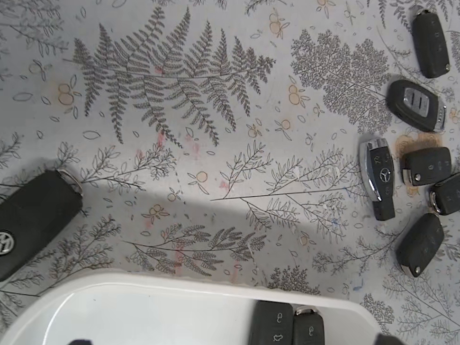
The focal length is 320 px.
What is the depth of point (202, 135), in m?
0.25
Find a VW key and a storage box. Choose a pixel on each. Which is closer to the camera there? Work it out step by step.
VW key: at (22, 226), depth: about 18.8 cm
Storage box: at (152, 341), depth: about 22.5 cm
Depths: 18.8 < 22.5
Answer: VW key
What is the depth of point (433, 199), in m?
0.34
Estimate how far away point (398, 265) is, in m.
0.33
